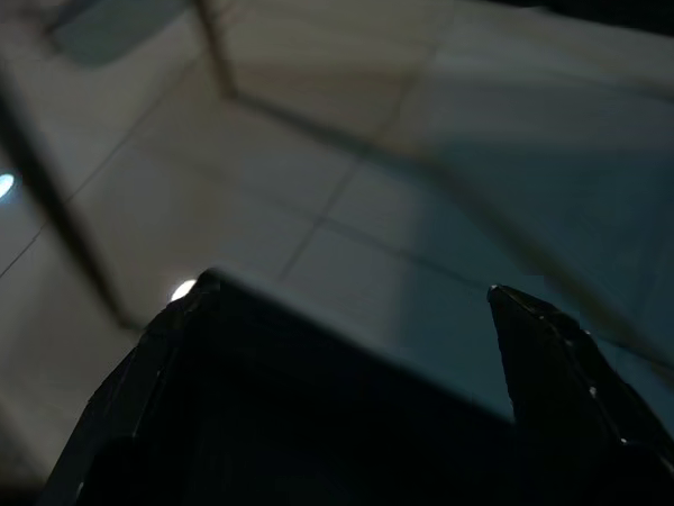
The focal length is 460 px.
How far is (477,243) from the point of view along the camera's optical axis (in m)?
0.82

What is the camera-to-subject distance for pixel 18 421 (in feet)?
2.51

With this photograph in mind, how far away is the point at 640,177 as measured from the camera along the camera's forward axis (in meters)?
0.85

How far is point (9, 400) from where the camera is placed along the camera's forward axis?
79.2 cm

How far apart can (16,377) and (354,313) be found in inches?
24.47

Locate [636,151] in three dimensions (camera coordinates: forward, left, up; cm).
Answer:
(87.0, -56.7, 19.3)

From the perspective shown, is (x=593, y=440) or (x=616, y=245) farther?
(x=616, y=245)

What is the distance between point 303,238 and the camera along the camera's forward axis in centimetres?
86.9

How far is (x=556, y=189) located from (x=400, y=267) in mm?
329

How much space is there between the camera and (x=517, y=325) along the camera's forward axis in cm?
9.4

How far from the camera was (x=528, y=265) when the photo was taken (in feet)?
2.60

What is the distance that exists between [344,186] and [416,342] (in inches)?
13.49

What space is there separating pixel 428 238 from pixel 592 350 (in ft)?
2.52

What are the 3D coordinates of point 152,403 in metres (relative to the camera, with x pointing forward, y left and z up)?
(0.070, 0.029, -0.023)

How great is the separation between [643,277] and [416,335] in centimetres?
40.1

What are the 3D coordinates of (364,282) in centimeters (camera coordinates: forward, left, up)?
(81.3, -4.8, -5.2)

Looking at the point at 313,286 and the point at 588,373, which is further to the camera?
the point at 313,286

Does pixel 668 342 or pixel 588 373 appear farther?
pixel 668 342

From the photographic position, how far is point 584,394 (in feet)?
0.24

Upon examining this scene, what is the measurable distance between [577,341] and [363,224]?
2.590ft

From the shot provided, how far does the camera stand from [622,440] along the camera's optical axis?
6.5cm
